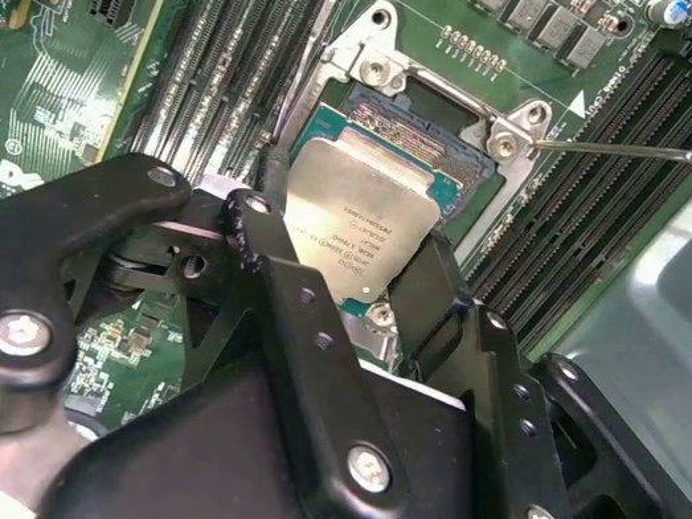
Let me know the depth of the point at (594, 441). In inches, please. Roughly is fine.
4
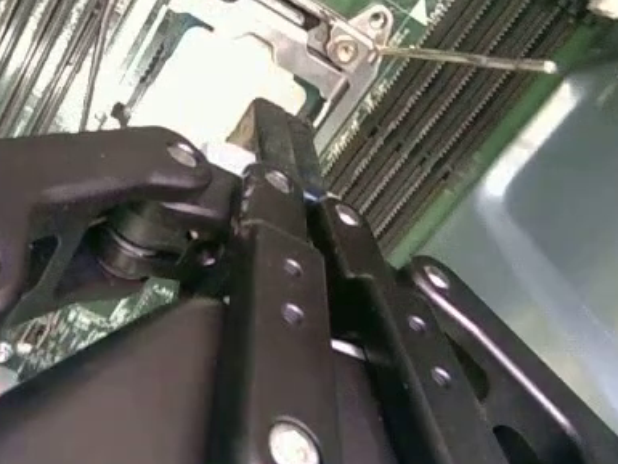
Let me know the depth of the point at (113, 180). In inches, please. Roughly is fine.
4
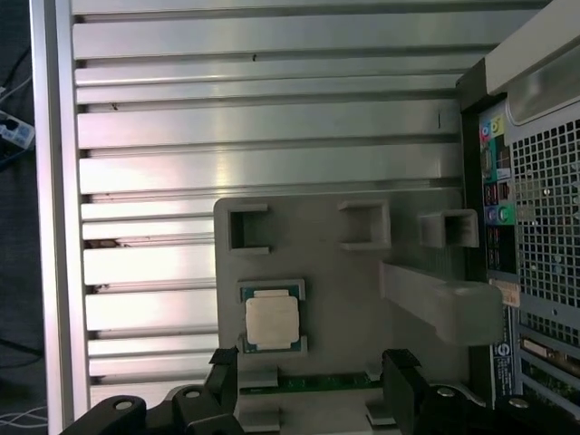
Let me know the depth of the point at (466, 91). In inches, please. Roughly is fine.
12
